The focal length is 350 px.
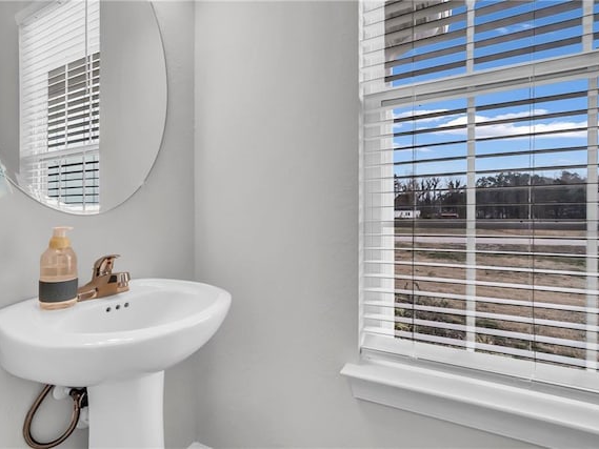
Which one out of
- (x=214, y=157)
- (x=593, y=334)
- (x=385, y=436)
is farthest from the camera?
(x=214, y=157)

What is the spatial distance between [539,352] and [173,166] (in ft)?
3.97

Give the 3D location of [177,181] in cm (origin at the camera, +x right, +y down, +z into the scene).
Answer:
(-44, -16, 126)

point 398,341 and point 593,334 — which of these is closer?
point 593,334

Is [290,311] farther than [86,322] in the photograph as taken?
Yes

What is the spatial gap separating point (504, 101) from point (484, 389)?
727 millimetres

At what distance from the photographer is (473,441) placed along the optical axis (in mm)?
925

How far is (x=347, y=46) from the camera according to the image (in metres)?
1.05

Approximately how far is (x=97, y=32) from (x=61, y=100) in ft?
0.81

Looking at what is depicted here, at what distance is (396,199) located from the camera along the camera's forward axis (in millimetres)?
1056

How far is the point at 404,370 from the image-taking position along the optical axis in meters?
1.01

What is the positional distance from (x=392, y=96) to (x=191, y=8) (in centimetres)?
84

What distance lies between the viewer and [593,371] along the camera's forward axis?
855mm

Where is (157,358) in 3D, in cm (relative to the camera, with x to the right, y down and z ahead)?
(-29, 27, 70)

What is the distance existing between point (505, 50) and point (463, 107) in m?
0.16

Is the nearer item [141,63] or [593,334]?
[593,334]

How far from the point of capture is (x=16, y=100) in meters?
0.86

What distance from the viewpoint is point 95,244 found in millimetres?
1007

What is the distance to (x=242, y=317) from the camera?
1252mm

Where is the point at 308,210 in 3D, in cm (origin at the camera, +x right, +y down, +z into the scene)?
(3, -4, 112)

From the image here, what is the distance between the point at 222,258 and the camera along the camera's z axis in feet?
4.22

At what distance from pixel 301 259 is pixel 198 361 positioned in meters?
0.62

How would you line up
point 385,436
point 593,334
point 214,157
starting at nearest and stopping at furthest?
1. point 593,334
2. point 385,436
3. point 214,157
